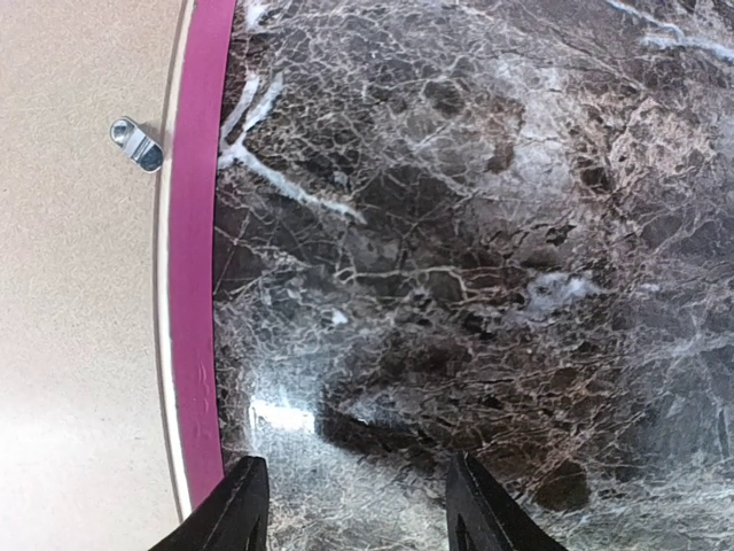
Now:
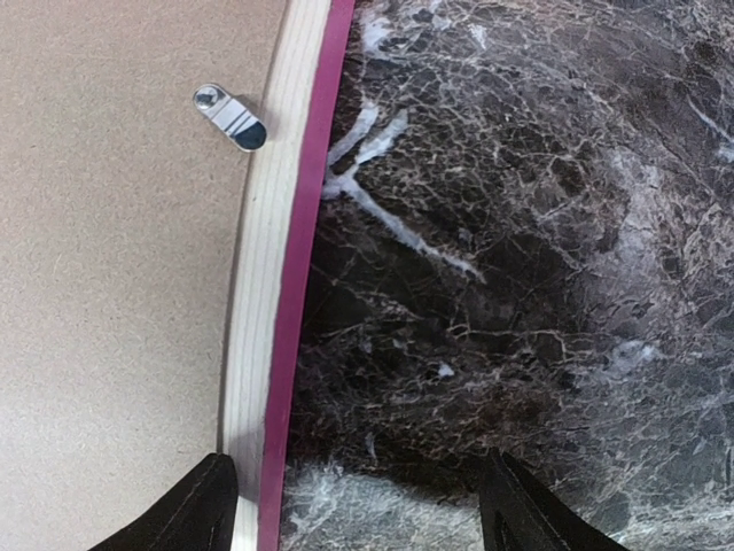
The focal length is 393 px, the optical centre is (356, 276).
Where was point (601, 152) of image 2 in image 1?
[481, 64]
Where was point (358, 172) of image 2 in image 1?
[245, 139]
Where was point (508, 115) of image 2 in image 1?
[374, 52]
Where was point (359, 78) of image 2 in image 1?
[243, 55]
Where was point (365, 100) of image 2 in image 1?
[248, 73]
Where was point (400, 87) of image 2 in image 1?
[276, 53]
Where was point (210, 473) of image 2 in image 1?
on the gripper
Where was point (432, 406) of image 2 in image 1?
[332, 356]
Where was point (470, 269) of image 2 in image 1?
[349, 211]
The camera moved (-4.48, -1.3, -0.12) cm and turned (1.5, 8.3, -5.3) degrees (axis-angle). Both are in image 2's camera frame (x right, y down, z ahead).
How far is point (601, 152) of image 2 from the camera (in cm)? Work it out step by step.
In image 1: (481, 64)
Lens distortion: too large to triangulate
Estimated depth ≈ 9.0 cm
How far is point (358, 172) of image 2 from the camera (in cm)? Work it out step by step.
In image 1: (245, 139)
Lens distortion: too large to triangulate
Estimated depth ≈ 10.5 cm
